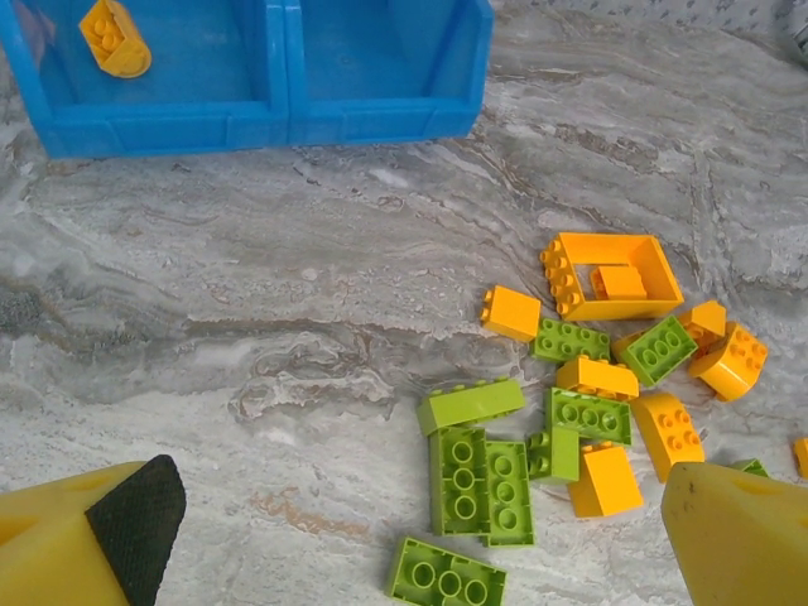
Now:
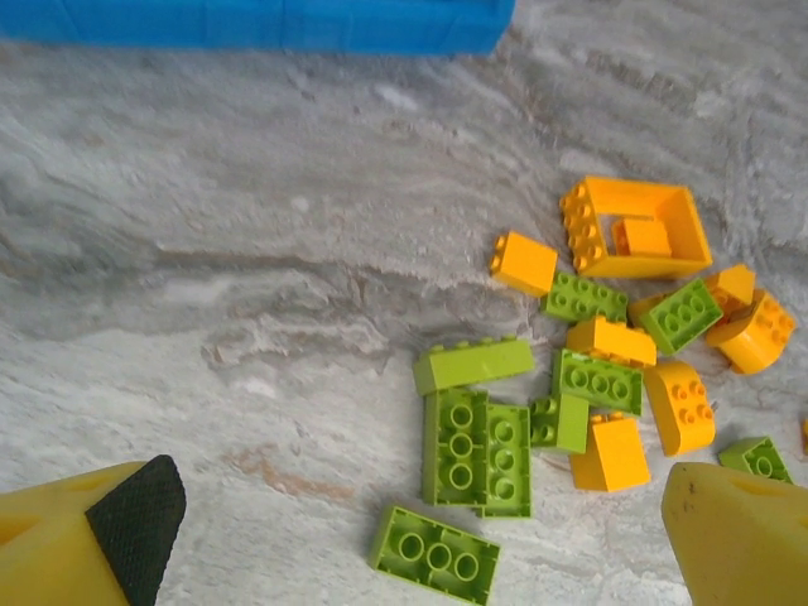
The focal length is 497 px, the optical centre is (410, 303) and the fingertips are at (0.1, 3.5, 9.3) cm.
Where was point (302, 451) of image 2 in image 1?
[320, 492]
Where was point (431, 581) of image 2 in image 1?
out of view
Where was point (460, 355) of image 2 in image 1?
[456, 396]
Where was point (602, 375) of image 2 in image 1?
[592, 409]
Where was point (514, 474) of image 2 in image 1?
[516, 504]
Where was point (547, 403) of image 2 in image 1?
[540, 436]
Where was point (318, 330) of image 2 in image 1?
[330, 382]
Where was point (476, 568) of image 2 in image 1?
[485, 594]
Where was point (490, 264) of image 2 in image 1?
[480, 315]
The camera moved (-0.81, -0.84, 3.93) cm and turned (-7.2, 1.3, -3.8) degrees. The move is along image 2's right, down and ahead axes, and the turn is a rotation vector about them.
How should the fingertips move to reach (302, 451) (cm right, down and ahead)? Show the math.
Match in image 1: (320, 492)
Lens distortion: small
With the camera's turn undone = (320, 492) rotated by (7.2, -1.3, 3.8) degrees = (302, 418)
Parallax in y = 418 − 451 = -33 px
Pixels from centre = 418 − 303 = 115 px
Depth = (focal length × move down − pixels from centre × move ahead) / parallax = (497 × (-0.84) − 115 × 3.93) / (-33) = (-417.48 − 451.95) / (-33) = -869.43 / (-33) = 26.3 cm
Right of the camera = (x − centre x) × depth / focal length = (302 − 410) × 26.3 / 497 = -5.7 cm
Down from the camera = (y − centre y) × depth / focal length = (451 − 303) × 26.3 / 497 = 7.8 cm
From the fingertips = (right, down, depth) − fingertips = (-5.7, 7.8, 26.3) − (0.1, 3.5, 9.3) = (-5.8, 4.3, 17.0) cm
Between the fingers? no
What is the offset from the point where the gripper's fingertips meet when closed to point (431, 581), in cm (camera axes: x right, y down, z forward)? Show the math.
Match in image 1: out of view, so can't triangulate
Depth ≈ 25.4 cm
Right of the camera = (x − centre x) × depth / focal length = (431 − 410) × 25.4 / 497 = 1.1 cm
Down from the camera = (y − centre y) × depth / focal length = (581 − 303) × 25.4 / 497 = 14.2 cm
From the fingertips = (right, down, depth) − fingertips = (1.1, 14.2, 25.4) − (0.1, 3.5, 9.3) = (1.0, 10.7, 16.1) cm
Between the fingers? no
